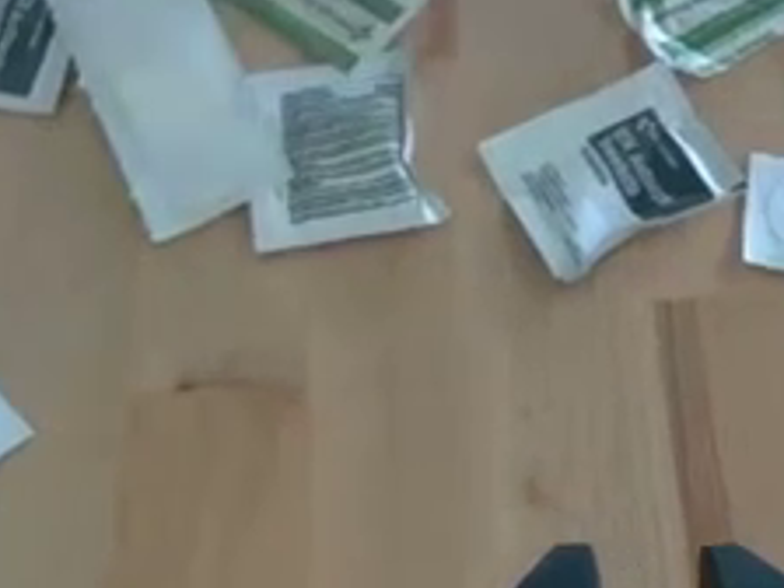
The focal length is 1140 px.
[INFO] the white packet near (614, 162) measured width: 6 centimeters
